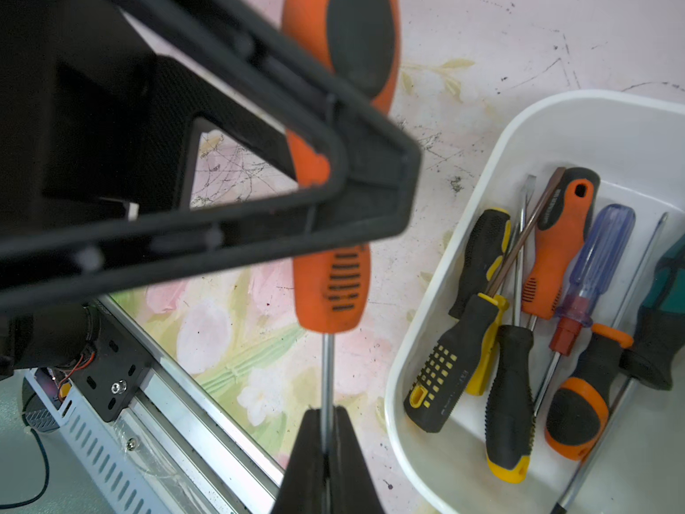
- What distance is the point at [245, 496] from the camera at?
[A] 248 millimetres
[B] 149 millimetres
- A
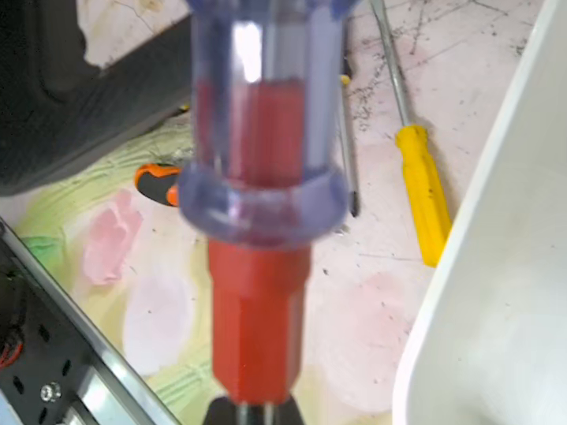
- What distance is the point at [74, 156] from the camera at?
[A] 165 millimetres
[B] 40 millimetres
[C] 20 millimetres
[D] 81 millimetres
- D
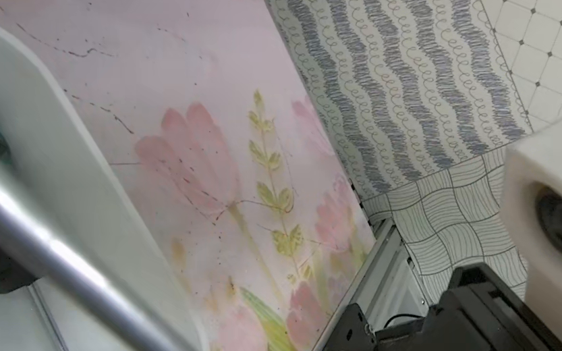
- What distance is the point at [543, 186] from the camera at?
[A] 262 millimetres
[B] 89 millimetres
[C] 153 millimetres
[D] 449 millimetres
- B
